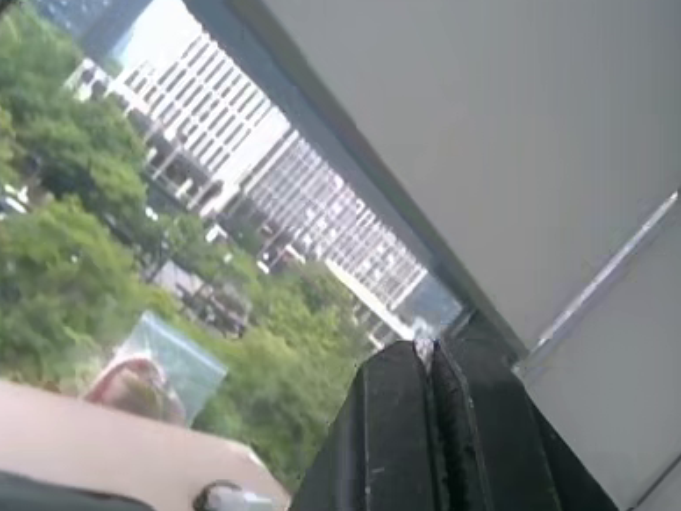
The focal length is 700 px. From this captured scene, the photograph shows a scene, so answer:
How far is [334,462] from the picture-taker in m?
0.070

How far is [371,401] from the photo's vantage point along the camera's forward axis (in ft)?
0.251

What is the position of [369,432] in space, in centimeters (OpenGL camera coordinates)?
(0.3, -1.8, -7.1)

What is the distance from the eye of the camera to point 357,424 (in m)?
0.074

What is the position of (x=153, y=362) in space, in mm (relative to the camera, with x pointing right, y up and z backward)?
(-308, -178, -1143)

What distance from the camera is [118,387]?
3.593 feet

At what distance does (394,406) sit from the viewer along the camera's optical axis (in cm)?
7.5

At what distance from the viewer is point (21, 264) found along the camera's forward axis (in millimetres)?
1022

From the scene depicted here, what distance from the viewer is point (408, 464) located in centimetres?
6.6

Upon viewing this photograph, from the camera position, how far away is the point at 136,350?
1.121 m

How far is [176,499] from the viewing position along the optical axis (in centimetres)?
68.8

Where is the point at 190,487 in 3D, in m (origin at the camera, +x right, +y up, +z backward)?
(-0.162, -0.251, -0.734)
